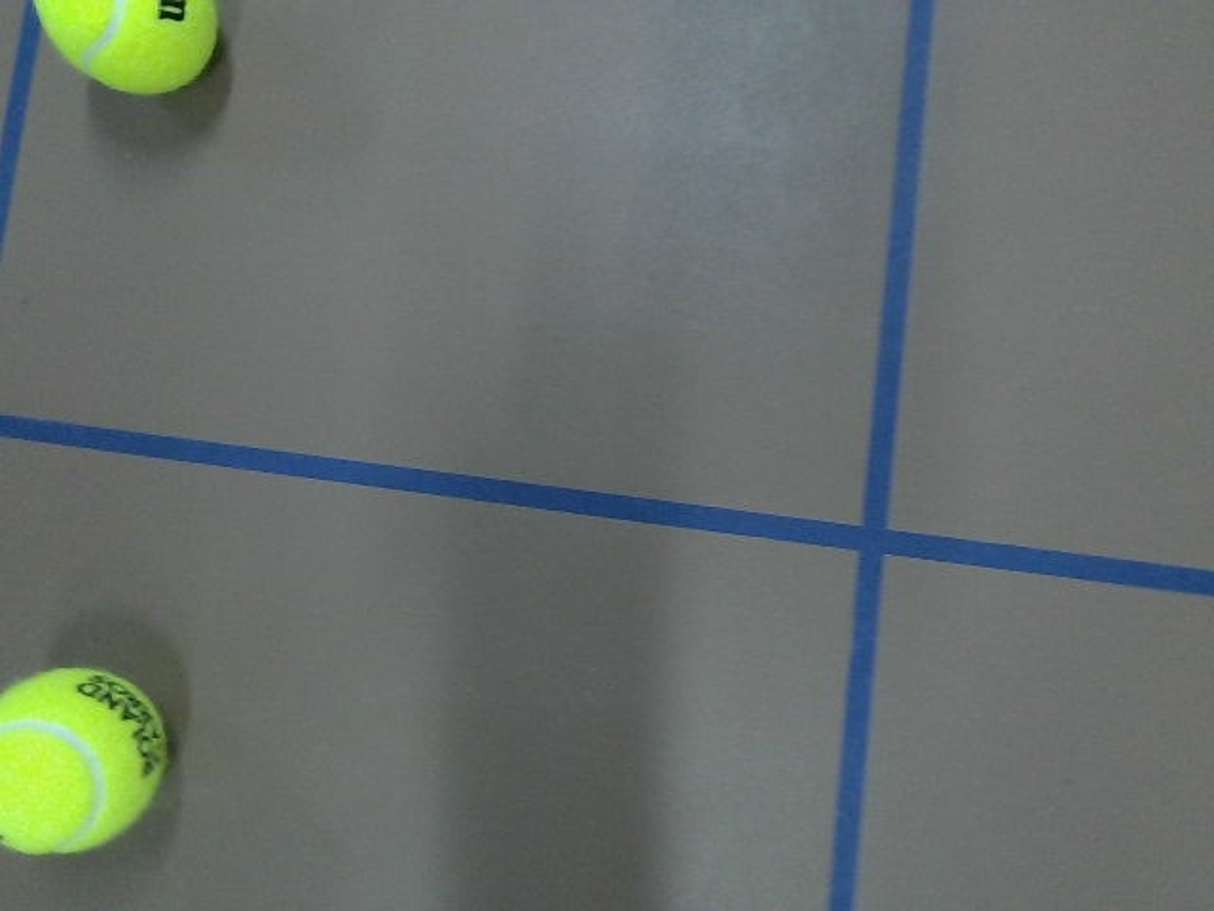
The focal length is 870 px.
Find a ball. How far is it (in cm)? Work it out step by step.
Location: (82, 731)
Edges: (84, 669), (84, 849)
Size in pixels = 849 - 669 = 180 px
Actual size ≈ 6.6 cm
Depth = focal length × actual size / size in pixels = 870 × 6.6 / 180 = 31.9 cm
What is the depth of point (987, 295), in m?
0.356
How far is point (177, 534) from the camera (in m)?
0.381
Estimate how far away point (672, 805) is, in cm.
35.6
